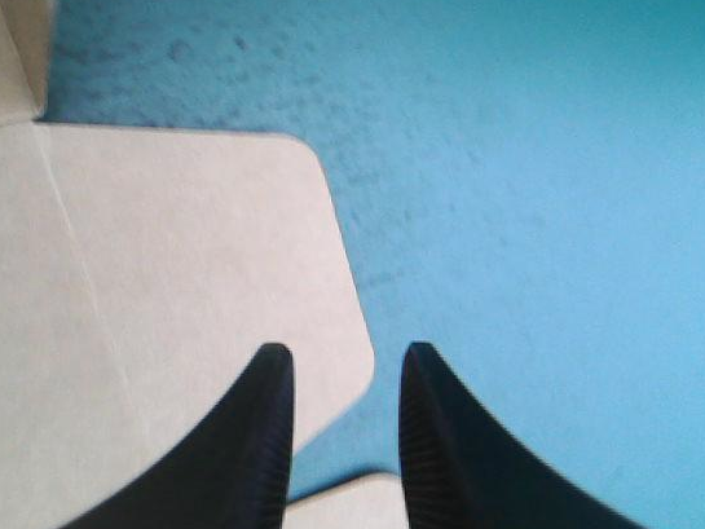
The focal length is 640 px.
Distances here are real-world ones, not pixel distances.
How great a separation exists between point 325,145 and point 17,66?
12.2 centimetres

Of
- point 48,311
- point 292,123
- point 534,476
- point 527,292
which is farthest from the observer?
point 527,292

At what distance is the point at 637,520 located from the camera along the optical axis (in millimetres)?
352

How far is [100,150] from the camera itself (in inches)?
9.54

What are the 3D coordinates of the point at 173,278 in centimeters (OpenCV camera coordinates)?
(-7.2, 0.6, 25.7)

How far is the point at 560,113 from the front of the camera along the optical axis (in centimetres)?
31.4

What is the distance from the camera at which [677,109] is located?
33.7 cm

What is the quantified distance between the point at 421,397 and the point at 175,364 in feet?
0.602

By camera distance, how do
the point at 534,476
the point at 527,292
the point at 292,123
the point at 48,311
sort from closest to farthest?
1. the point at 534,476
2. the point at 48,311
3. the point at 292,123
4. the point at 527,292

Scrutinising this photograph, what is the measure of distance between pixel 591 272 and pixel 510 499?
0.277 metres

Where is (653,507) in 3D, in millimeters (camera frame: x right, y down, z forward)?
(159, 128, 355)

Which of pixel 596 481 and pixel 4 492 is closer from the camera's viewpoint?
pixel 4 492

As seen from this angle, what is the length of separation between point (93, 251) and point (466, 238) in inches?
6.46

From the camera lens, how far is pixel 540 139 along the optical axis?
0.311 m

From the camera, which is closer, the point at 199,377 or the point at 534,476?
the point at 534,476

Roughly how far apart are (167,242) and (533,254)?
174 mm

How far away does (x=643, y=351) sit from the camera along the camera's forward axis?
34.4 centimetres

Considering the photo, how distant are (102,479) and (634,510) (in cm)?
26.6

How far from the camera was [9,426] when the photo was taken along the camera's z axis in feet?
0.793

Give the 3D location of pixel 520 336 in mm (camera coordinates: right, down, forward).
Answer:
(82, 35, 318)

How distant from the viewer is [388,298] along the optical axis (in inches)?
11.53

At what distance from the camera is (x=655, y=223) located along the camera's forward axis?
33.9cm
